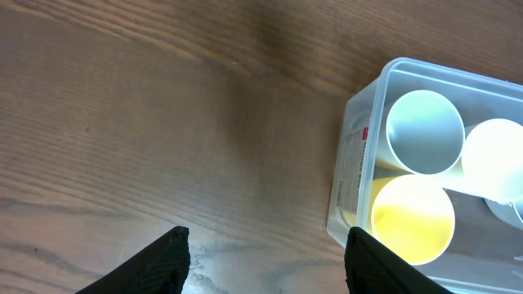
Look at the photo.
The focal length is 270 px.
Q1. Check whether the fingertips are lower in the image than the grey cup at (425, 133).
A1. Yes.

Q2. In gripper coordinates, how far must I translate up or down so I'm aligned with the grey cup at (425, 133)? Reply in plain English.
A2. The up/down move of the end effector in its own frame that lines it up with the grey cup at (425, 133) is 2.7 cm down.

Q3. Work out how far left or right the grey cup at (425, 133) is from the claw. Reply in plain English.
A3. The sideways correction needed to align the end effector with the grey cup at (425, 133) is 15.7 cm to the right.

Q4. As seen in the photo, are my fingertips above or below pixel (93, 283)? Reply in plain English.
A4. In the photo, the fingertips are above pixel (93, 283).

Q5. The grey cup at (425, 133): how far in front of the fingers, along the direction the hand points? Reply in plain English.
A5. The axial distance from the jaws to the grey cup at (425, 133) is 16.3 cm.

